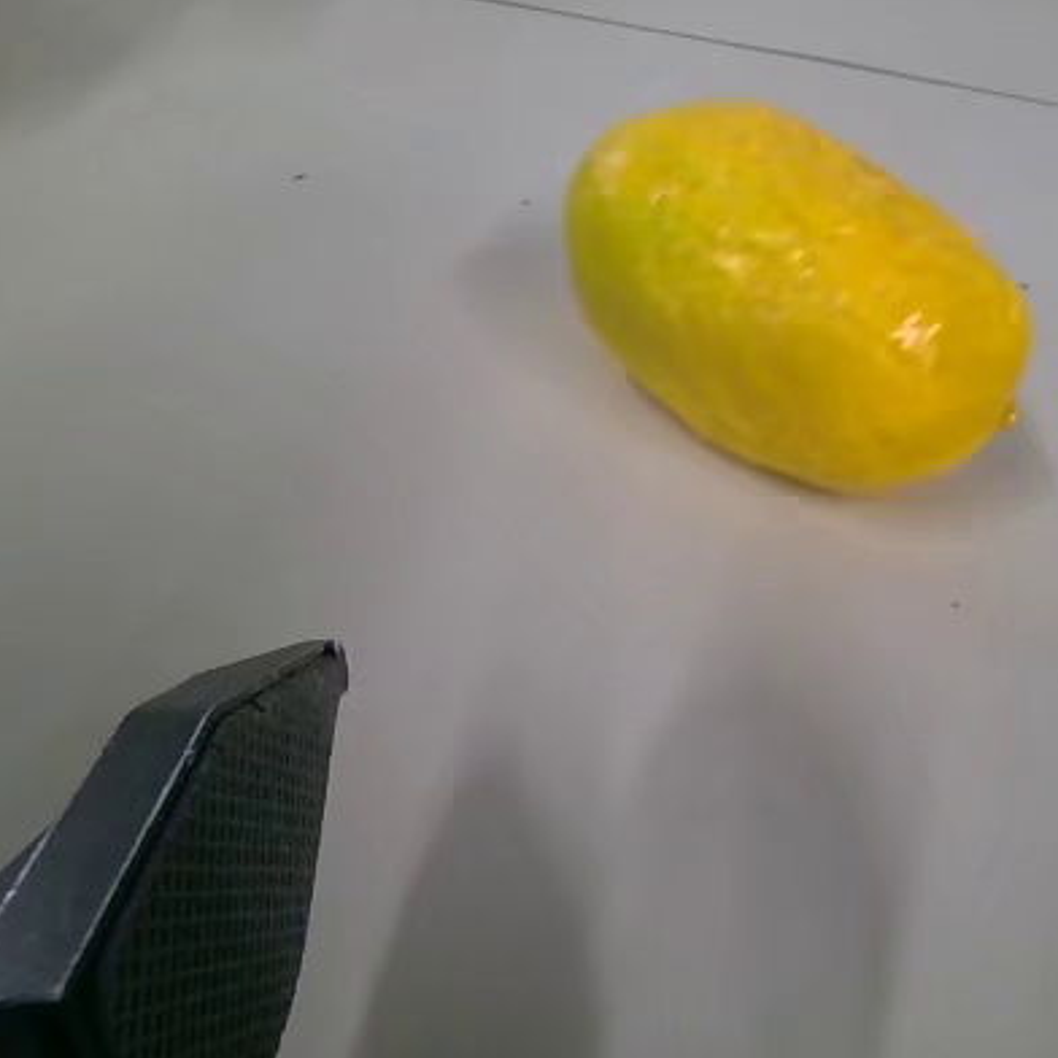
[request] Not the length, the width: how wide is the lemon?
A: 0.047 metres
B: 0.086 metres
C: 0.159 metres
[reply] A
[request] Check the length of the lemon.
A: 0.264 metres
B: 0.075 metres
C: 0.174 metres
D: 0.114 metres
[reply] B
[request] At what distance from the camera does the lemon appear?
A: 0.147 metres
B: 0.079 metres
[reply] A
